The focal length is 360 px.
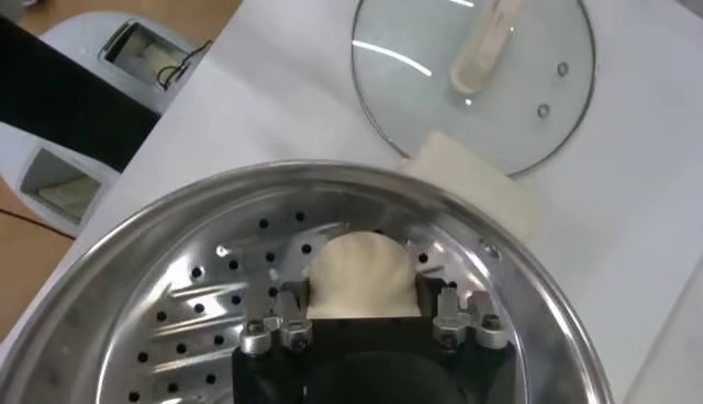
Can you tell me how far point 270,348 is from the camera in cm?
14.5

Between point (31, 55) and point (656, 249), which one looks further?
point (31, 55)

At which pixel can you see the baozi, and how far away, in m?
[360,269], 0.222 m

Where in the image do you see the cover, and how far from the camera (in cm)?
[417, 88], 40.7 cm

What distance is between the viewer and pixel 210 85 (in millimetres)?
390

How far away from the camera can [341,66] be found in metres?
0.402

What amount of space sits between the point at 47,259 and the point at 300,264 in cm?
122.3

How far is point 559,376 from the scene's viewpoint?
19.2 centimetres

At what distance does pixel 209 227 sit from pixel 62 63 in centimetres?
69.1

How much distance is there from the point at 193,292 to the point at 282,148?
19.9cm

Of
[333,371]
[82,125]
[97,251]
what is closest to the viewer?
[333,371]

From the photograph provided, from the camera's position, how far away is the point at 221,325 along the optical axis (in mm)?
237

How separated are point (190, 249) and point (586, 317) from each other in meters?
0.418

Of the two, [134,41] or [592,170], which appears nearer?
[592,170]

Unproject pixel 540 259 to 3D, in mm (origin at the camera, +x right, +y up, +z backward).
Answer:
(211, -58, -406)

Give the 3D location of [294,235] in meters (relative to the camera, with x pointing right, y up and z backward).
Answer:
(-0.040, -0.018, -0.242)

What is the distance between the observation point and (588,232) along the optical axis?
412 mm

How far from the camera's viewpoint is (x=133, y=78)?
0.924 metres

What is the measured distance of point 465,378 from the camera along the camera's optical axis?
132 millimetres
